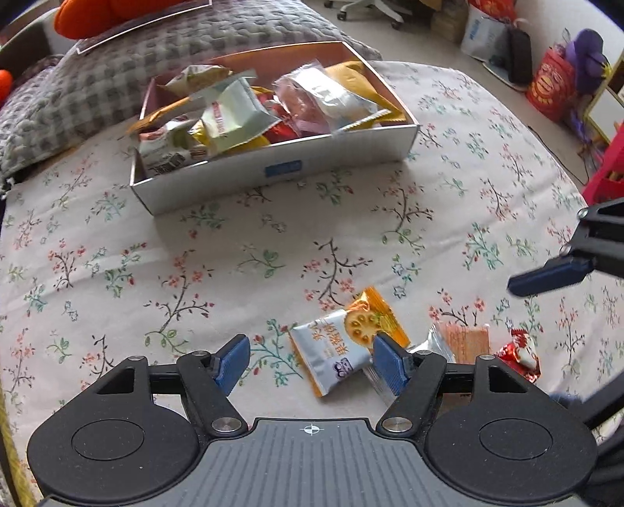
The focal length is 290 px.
Where along the depth axis is the spot at pixel 163,320, counting from the camera? Use cm. Round it.
20 centimetres

Where along the depth axis is the spot at pixel 78,340, counting from the camera? Use cm. Round it.
18 centimetres

Where along the depth axis is the spot at pixel 531,335, counting from the camera? Use cm. Round it.
20 centimetres

Where along the depth axis is the spot at pixel 300,227, counting from the camera? Use cm. Round it.
24 centimetres

Where along the depth axis is the spot at pixel 515,175, counting from the camera? Use cm. Round it.
28 centimetres

Where along the depth axis is the spot at pixel 367,213, counting from the camera? Use cm. Round it.
24 centimetres

What's the z-distance of the spot at pixel 362,208 from the camera? Use cm. Round it.
24 centimetres

